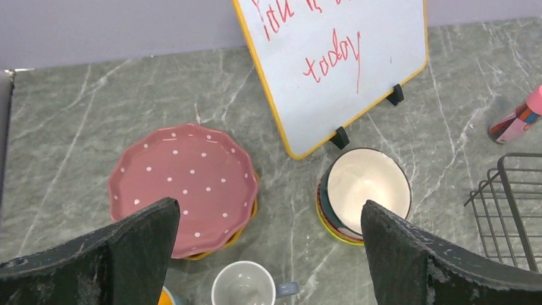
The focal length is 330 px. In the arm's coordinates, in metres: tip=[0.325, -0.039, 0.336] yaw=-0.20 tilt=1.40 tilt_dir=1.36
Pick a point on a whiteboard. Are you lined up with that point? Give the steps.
Whiteboard: at (337, 33)
Going straight down, the gripper lands at: (251, 297)
Error right in the image ≈ 0.101 m
Error up in the image ≈ 0.339 m
Image right, in the arm's axes = (cos(yaw), sin(yaw)) = (cos(-0.20), sin(-0.20)) = (0.980, -0.199)
Image up, in the arm's axes = (-sin(yaw), cos(yaw)) = (0.199, 0.980)
Move = error right * image right + error up * image up = 0.101 * (0.980, -0.199) + 0.339 * (0.199, 0.980) = (0.166, 0.312) m
New position = tip + move = (0.325, -0.039) + (0.166, 0.312) = (0.491, 0.273) m
Distance to move = sqrt(0.166^2 + 0.312^2) = 0.353 m
Lined up (within 0.02 m)? 0.353 >= 0.02, so no
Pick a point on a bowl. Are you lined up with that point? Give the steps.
Bowl: at (366, 176)
Going straight down, the gripper lands at: (251, 297)
Error right in the image ≈ 0.149 m
Error up in the image ≈ 0.153 m
Image right, in the arm's axes = (cos(yaw), sin(yaw)) = (cos(-0.20), sin(-0.20)) = (0.980, -0.199)
Image up, in the arm's axes = (-sin(yaw), cos(yaw)) = (0.199, 0.980)
Move = error right * image right + error up * image up = 0.149 * (0.980, -0.199) + 0.153 * (0.199, 0.980) = (0.176, 0.120) m
New position = tip + move = (0.325, -0.039) + (0.176, 0.120) = (0.501, 0.081) m
Distance to move = sqrt(0.176^2 + 0.120^2) = 0.213 m
Lined up (within 0.02 m)? 0.213 >= 0.02, so no
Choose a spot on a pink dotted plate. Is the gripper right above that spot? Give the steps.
Pink dotted plate: at (187, 164)
Going straight down, the gripper lands at: (251, 297)
Error right in the image ≈ -0.102 m
Error up in the image ≈ 0.174 m
Image right, in the arm's axes = (cos(yaw), sin(yaw)) = (cos(-0.20), sin(-0.20)) = (0.980, -0.199)
Image up, in the arm's axes = (-sin(yaw), cos(yaw)) = (0.199, 0.980)
Move = error right * image right + error up * image up = -0.102 * (0.980, -0.199) + 0.174 * (0.199, 0.980) = (-0.065, 0.191) m
New position = tip + move = (0.325, -0.039) + (-0.065, 0.191) = (0.260, 0.152) m
Distance to move = sqrt((-0.065)^2 + 0.191^2) = 0.202 m
Lined up (within 0.02 m)? 0.202 >= 0.02, so no
